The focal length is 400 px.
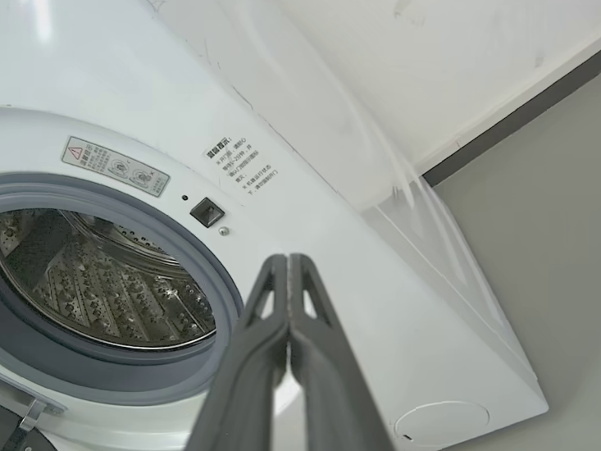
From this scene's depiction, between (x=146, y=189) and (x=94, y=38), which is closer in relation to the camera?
(x=94, y=38)

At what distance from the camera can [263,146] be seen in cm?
29.3

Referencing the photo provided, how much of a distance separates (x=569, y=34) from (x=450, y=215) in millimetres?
406

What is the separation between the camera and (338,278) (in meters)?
0.361

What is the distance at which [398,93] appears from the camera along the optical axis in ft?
2.898

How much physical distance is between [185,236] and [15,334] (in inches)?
12.59

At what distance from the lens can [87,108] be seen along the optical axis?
10.95 inches

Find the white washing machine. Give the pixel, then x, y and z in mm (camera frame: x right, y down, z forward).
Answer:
(6, 83), at (-203, -99, 269)

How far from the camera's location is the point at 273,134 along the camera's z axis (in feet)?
0.950

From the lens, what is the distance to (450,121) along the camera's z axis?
912mm

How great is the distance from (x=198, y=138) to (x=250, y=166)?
0.138 ft

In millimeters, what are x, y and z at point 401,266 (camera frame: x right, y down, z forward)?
(88, 36, 357)

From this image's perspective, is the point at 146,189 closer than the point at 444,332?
Yes

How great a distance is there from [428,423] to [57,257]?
67.6cm

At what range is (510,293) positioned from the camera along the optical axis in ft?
2.178

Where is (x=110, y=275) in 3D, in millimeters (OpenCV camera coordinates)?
(-367, 97, 755)

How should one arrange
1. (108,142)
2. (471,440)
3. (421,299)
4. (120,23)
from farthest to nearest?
(471,440) > (421,299) > (108,142) > (120,23)

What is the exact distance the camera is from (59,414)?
0.539m
